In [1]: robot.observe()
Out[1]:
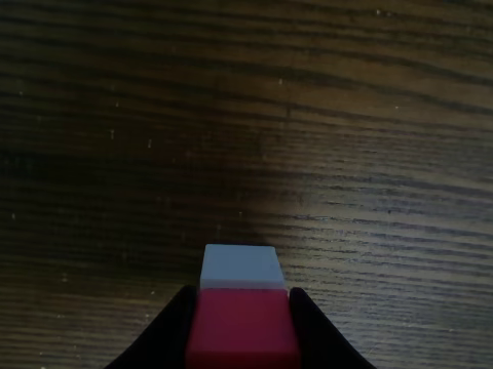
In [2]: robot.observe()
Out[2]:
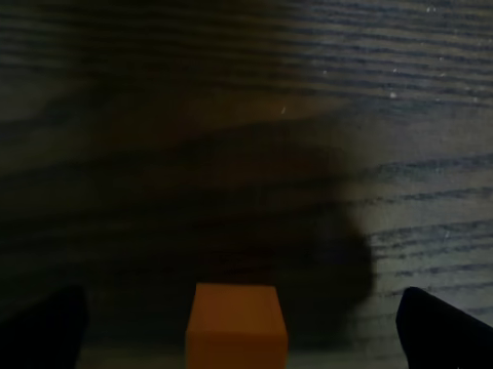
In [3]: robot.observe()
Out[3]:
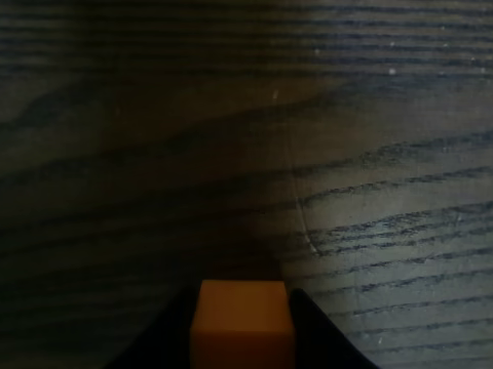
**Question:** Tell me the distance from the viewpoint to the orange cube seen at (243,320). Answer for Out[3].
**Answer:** about 8.2 cm

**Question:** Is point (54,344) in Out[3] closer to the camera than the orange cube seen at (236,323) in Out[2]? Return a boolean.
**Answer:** false

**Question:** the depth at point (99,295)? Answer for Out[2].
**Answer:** about 10.6 cm

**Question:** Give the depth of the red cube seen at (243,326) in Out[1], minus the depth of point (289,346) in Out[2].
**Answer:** -3.5 cm

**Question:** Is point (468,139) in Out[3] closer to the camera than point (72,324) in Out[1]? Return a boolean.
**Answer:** true

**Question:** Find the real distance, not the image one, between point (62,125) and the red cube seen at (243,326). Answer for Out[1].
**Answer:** about 8.9 cm

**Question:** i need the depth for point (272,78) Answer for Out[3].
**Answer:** about 9.3 cm

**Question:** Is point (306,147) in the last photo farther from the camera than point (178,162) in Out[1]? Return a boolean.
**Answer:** false

